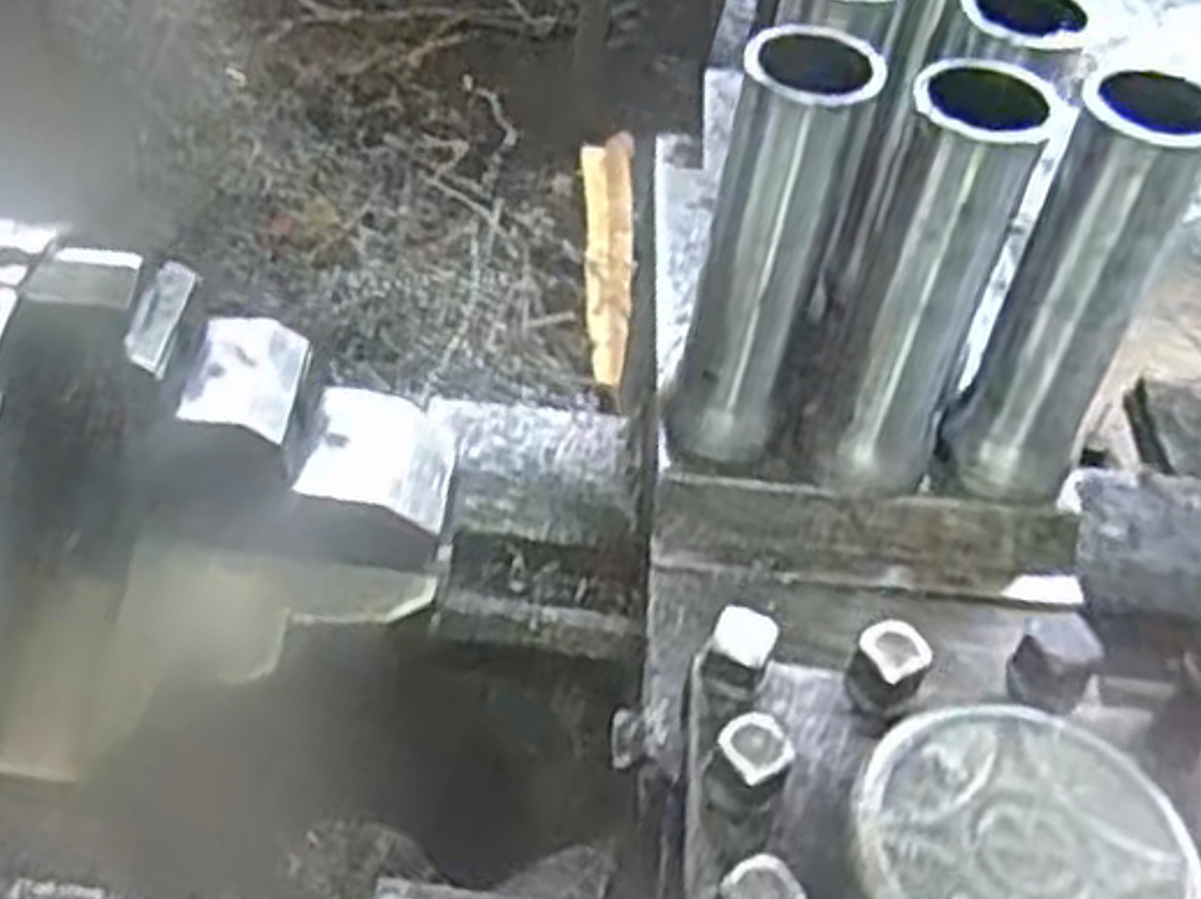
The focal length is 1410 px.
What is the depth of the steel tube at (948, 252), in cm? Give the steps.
Edges: (1003, 63), (838, 491)
Actual size ≈ 18.7 cm
Size in pixels = √((1003 − 838)² + (491 − 63)²) = 459 px
Depth = focal length × actual size ÷ size in pixels = 1410 × 18.7 ÷ 459 = 57.4 cm
